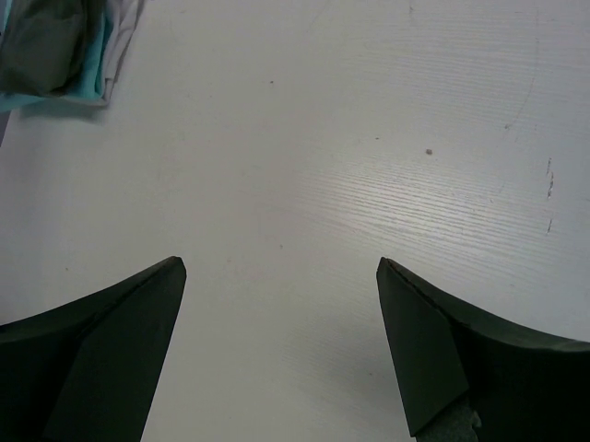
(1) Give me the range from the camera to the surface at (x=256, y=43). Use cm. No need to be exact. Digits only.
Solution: 46
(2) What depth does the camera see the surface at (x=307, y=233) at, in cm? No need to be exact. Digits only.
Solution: 40
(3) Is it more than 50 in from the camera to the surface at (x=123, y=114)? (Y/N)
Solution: N
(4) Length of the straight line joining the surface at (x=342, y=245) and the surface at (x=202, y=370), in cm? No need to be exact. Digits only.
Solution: 23
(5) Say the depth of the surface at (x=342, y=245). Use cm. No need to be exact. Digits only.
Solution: 39
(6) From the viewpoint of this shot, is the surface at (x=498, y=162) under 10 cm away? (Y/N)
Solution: N
